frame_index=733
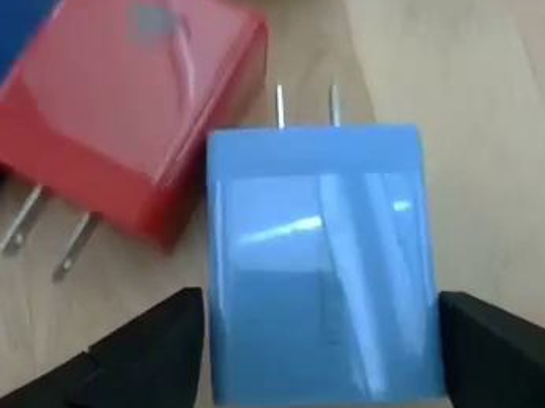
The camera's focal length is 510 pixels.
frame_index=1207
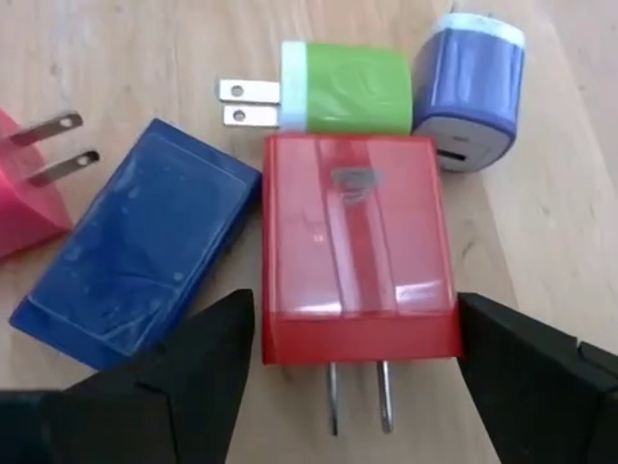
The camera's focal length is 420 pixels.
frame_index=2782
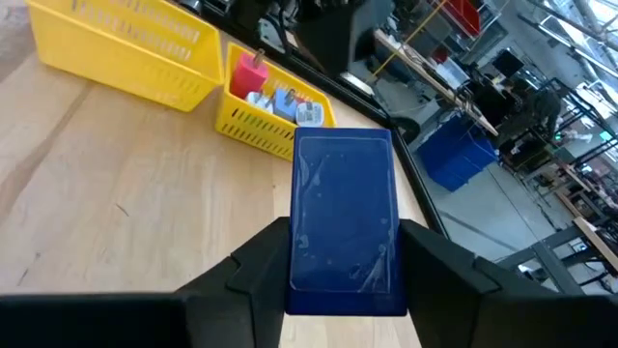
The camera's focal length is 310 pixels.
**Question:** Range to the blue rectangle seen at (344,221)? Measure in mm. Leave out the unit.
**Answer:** 94

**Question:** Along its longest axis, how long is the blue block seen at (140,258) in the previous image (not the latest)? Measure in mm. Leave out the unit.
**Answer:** 59

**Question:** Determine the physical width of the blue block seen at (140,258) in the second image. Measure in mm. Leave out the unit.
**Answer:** 33

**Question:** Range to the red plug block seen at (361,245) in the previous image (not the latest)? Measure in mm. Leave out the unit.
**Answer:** 93

